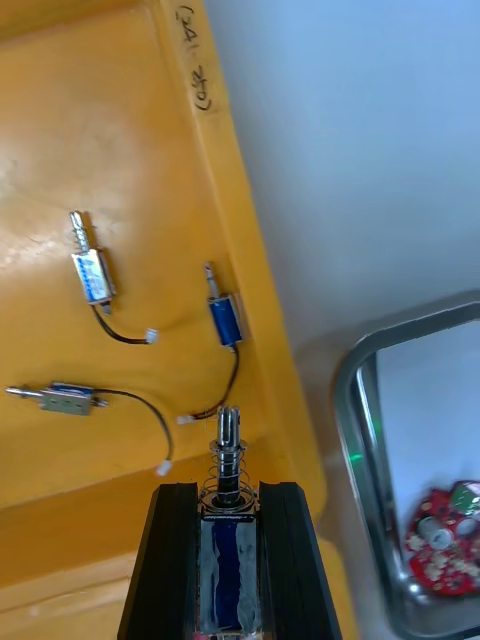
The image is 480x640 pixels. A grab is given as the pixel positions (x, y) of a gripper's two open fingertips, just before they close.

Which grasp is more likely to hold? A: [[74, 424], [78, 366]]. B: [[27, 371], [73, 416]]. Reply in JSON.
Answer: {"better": "A", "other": "slips"}

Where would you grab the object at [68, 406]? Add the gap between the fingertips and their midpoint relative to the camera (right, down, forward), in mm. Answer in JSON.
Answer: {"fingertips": [[63, 421], [66, 368]], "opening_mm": 37, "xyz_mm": [-106, 55, 251]}

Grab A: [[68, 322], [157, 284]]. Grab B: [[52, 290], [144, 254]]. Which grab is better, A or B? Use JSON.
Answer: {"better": "B", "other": "blocked"}

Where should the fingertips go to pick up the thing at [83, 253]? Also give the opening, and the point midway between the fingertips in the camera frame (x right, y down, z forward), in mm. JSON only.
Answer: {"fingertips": [[65, 270], [125, 254]], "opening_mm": 37, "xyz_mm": [-80, -28, 232]}

